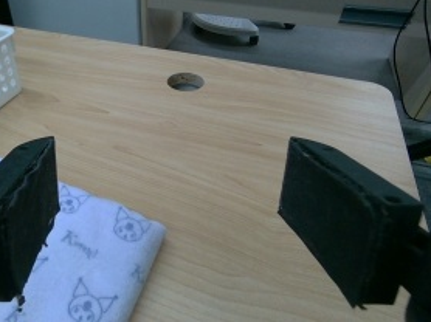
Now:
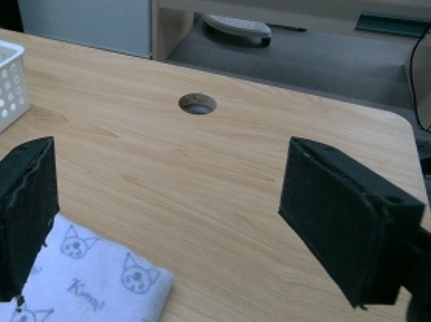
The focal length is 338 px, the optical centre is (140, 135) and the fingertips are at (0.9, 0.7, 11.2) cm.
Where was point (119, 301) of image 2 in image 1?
[112, 249]
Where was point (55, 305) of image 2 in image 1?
[49, 254]
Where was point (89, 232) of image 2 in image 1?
[81, 191]
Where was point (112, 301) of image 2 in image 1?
[105, 249]
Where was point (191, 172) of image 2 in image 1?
[180, 141]
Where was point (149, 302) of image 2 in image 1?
[142, 249]
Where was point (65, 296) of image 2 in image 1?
[59, 246]
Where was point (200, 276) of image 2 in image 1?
[192, 230]
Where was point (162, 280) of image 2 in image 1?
[153, 231]
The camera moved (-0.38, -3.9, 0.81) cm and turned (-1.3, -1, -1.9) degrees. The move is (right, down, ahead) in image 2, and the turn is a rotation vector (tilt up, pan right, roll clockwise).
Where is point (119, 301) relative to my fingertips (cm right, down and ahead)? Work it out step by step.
In image 1: (112, 249)
Lens distortion: small
Without the rotation = (112, 249) rotated by (1.3, 1, 1.9) degrees = (115, 239)
Disparity in y = 239 - 301 = -62 px
Pixels from centre = 239 - 135 = 104 px
Depth = (focal length * move down - pixels from centre * move ahead) / disparity = (338 * (-3.9) - 104 * 0.81) / (-62) = (-1318.2 - 84.24) / (-62) = -1402.44 / (-62) = 22.6 cm
Right of the camera = (x - centre x) * depth / focal length = (119 - 140) * 22.6 / 338 = -1.4 cm
Down from the camera = (y - centre y) * depth / focal length = (301 - 135) * 22.6 / 338 = 11.1 cm
Offset = (right, down, depth) - fingertips = (-1.4, 11.1, 22.6) - (0.9, 0.7, 11.2) = (-2.3, 10.4, 11.4) cm
If I closed now, would that point be between the fingertips? no
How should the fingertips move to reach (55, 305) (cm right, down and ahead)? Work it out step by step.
In image 1: (49, 254)
Lens distortion: small
Without the rotation = (49, 254) rotated by (1.3, 1, 1.9) degrees = (52, 242)
Disparity in y = 242 - 305 = -63 px
Pixels from centre = 242 - 135 = 107 px
Depth = (focal length * move down - pixels from centre * move ahead) / disparity = (338 * (-3.9) - 107 * 0.81) / (-63) = (-1318.2 - 86.67) / (-63) = -1404.87 / (-63) = 22.3 cm
Right of the camera = (x - centre x) * depth / focal length = (55 - 140) * 22.3 / 338 = -5.6 cm
Down from the camera = (y - centre y) * depth / focal length = (305 - 135) * 22.3 / 338 = 11.2 cm
Offset = (right, down, depth) - fingertips = (-5.6, 11.2, 22.3) - (0.9, 0.7, 11.2) = (-6.5, 10.5, 11.1) cm
If I closed now, would that point be between the fingertips? no
